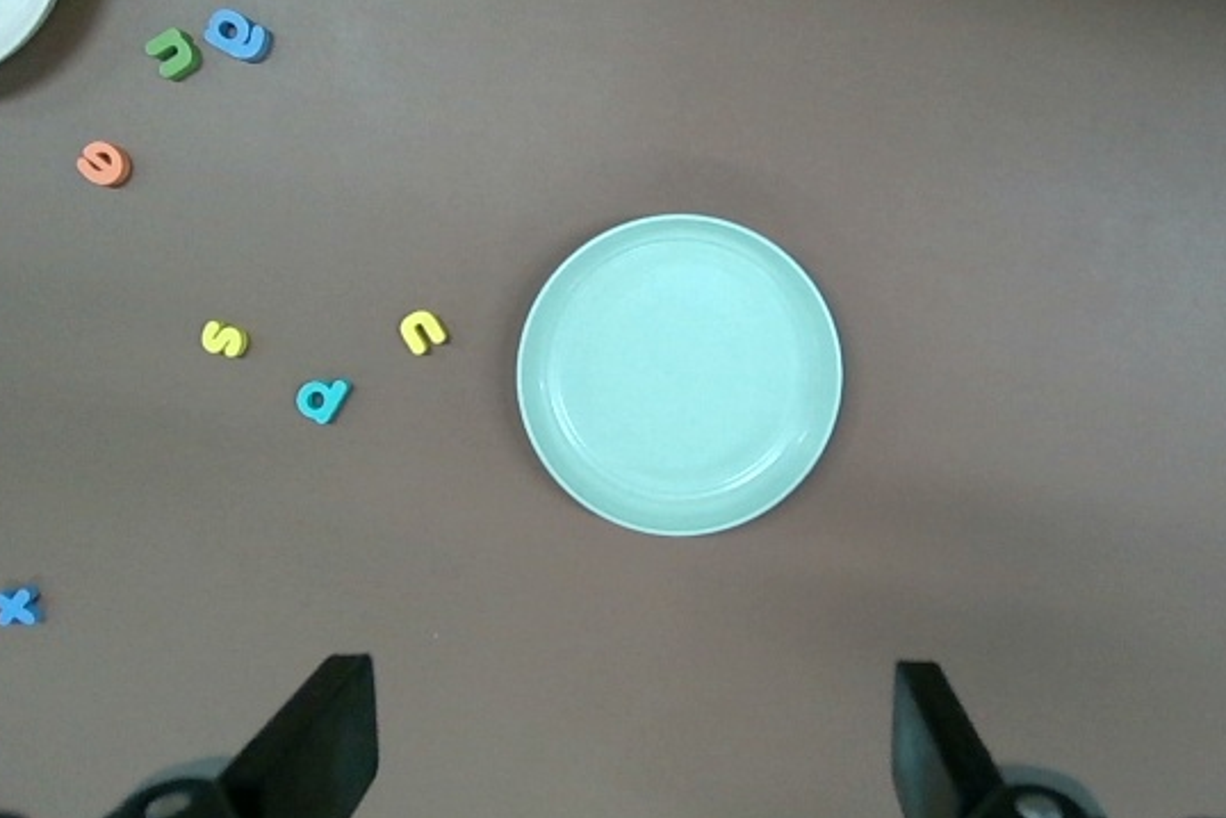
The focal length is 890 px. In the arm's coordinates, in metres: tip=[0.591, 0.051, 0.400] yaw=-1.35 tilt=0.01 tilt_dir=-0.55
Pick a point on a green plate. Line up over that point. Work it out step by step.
Green plate: pixel (682, 374)
Spot straight below the gripper: (671, 387)
Offset right in the picture ≈ 0.007 m
Offset up in the picture ≈ 0.009 m
Picture right, in the arm's axes = (cos(yaw), sin(yaw)) = (cos(-1.35), sin(-1.35)) = (0.219, -0.976)
Picture up, in the arm's axes = (-sin(yaw), cos(yaw)) = (0.976, 0.219)
Move = offset right × picture right + offset up × picture up = 0.007 × (0.219, -0.976) + 0.009 × (0.976, 0.219) = (0.010, -0.005) m
Goal = tip + move = (0.591, 0.051) + (0.010, -0.005) = (0.601, 0.046) m
Length of the move = √(0.010² + (-0.005)²) = 0.011 m
Lined up to begin with (within 0.02 m)? 0.011 < 0.02, so yes
